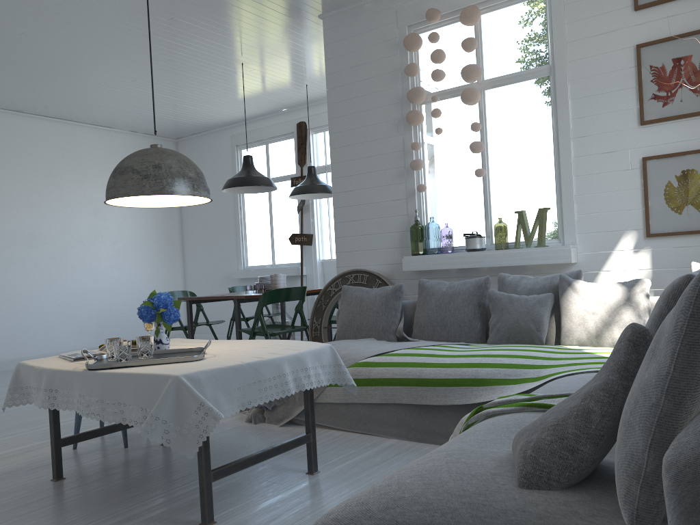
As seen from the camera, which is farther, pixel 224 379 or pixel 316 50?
pixel 316 50

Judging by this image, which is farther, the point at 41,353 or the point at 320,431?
the point at 41,353

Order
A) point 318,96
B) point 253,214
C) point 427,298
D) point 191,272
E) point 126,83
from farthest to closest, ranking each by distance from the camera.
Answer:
point 191,272 → point 253,214 → point 318,96 → point 126,83 → point 427,298

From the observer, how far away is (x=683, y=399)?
120 centimetres

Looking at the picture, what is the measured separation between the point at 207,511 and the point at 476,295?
2.67m

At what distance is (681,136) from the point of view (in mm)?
4260

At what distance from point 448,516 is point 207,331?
9626 mm

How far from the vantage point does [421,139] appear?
551cm

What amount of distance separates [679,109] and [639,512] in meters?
3.82

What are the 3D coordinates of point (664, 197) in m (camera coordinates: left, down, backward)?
(-2.24, -0.54, -4.31)

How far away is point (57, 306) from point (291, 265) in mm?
3561

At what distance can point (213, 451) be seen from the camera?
13.0ft

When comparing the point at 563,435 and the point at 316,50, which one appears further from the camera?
the point at 316,50

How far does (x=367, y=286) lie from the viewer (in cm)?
575

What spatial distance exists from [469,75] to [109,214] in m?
6.93

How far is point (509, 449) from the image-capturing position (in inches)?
76.3

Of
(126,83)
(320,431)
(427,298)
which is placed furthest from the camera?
(126,83)

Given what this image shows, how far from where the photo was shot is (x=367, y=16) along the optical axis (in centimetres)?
574

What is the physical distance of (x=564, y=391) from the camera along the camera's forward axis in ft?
9.07

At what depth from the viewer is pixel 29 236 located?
28.9ft

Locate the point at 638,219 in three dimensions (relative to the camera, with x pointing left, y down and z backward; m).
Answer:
(-2.12, -0.39, -4.44)

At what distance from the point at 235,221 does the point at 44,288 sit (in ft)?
10.1

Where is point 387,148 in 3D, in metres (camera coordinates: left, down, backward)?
(-0.35, -1.17, -5.66)
